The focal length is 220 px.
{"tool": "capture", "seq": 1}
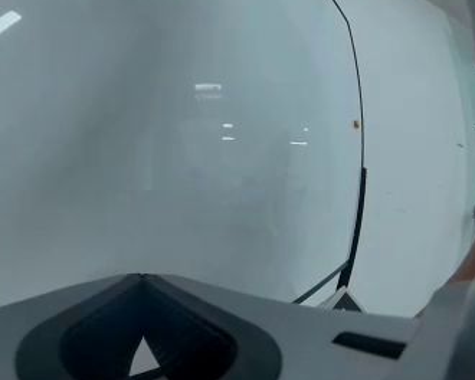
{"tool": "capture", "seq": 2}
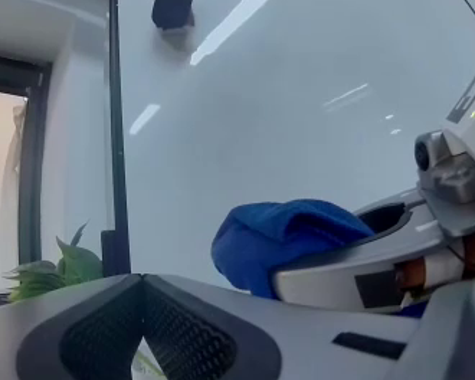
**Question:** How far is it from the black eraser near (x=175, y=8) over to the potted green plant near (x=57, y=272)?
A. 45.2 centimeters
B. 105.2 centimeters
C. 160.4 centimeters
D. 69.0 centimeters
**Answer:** A

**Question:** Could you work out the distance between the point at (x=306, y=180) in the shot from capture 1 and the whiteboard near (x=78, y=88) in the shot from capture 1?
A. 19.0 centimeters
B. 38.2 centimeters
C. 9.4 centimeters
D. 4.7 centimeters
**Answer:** B

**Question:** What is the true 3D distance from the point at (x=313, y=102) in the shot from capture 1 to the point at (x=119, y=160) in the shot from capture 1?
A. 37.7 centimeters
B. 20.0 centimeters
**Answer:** A

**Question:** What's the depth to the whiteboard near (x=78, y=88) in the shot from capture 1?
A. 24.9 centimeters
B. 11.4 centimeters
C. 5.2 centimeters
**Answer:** B

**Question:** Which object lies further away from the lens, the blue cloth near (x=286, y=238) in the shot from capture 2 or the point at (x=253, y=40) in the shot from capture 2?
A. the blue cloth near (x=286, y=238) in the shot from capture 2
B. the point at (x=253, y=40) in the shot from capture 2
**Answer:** B

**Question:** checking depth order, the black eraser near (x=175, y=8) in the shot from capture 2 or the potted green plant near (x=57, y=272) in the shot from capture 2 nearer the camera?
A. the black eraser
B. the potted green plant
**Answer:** B

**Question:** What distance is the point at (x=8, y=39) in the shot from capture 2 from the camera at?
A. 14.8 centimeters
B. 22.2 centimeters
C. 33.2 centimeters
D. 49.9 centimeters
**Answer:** C

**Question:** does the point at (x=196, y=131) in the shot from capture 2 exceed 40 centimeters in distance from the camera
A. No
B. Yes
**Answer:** A

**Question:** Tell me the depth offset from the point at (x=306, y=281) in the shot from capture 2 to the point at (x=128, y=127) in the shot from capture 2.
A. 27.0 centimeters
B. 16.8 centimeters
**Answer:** B

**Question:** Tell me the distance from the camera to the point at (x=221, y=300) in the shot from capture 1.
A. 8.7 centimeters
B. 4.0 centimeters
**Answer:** A

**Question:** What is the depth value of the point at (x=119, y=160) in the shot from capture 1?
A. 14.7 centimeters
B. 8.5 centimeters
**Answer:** A

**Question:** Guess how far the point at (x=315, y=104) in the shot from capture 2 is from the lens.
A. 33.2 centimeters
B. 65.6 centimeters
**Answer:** A

